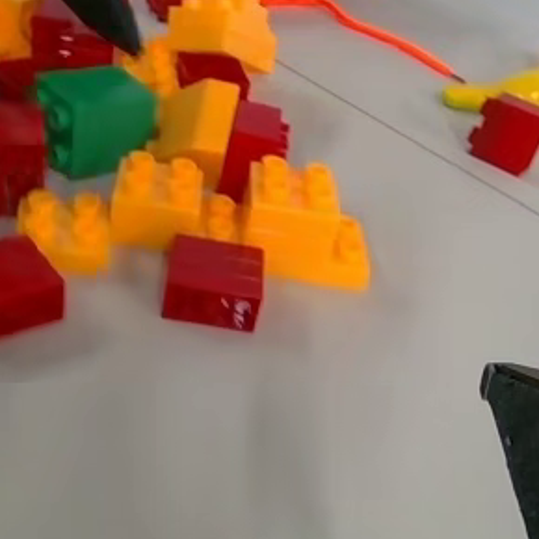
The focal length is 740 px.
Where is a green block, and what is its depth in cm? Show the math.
Location: (97, 110)
Opposite edges: (93, 67), (102, 173)
Apparent size = sqrt((102 - 93)**2 + (173 - 67)**2) = 106 px
Real size ~ 4.1 cm
Depth = focal length * real size / apparent size = 740 * 4.1 / 106 = 28.6 cm
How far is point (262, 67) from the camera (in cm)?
36.9
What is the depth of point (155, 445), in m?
0.197
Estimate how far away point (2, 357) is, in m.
0.212
